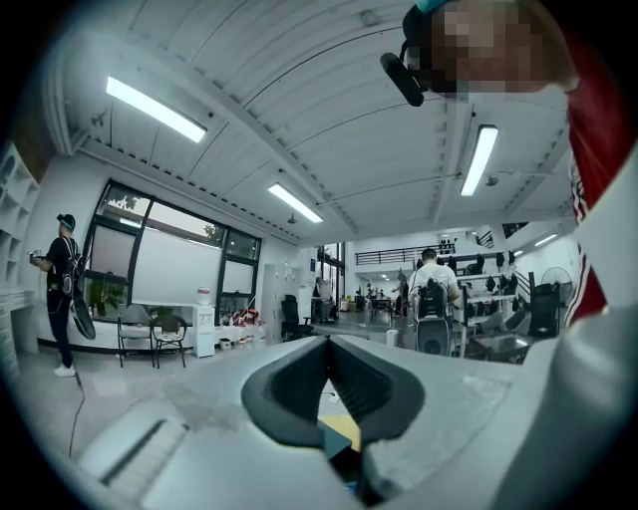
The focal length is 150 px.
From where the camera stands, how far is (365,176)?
1.971 metres

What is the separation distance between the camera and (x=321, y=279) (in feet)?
16.939

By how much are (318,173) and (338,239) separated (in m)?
2.056

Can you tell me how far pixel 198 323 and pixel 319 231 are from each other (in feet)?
10.830

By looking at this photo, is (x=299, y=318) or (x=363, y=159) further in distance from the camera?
(x=299, y=318)

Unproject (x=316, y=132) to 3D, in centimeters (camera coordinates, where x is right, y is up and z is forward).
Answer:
(-5.9, 134.5, 133.9)

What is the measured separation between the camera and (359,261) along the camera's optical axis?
19.071 ft

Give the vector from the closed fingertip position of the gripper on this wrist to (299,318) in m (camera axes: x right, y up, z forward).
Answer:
(-0.578, -1.498, 3.536)

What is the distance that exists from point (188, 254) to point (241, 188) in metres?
1.562

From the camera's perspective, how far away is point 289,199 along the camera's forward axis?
2017mm

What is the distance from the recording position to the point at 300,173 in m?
1.778

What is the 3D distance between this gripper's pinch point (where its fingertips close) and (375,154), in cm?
206.7

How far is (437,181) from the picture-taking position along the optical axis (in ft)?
5.980

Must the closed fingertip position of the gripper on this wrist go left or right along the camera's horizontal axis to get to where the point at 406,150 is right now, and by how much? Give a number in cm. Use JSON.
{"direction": "right", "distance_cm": 100.3}

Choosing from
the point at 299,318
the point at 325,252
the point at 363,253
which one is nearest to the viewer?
the point at 299,318

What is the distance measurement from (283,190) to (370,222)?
7.290 feet

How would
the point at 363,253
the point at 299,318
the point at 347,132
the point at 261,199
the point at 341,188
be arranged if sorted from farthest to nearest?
the point at 363,253
the point at 299,318
the point at 261,199
the point at 341,188
the point at 347,132

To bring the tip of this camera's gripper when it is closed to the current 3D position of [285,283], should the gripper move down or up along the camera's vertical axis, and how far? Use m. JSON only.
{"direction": "down", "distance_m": 0.541}

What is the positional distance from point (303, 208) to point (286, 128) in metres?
1.147

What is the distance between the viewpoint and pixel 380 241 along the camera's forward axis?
5651mm

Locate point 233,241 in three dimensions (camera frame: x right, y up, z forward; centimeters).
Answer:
(-197.0, 36.0, 306.0)

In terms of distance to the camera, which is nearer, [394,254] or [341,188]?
[341,188]

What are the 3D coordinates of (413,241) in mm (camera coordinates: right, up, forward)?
(3480, 616, 5194)

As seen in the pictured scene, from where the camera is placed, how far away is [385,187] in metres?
2.063

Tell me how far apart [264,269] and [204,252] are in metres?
1.335

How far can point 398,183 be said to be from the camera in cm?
201.7

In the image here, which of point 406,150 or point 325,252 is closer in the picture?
point 406,150
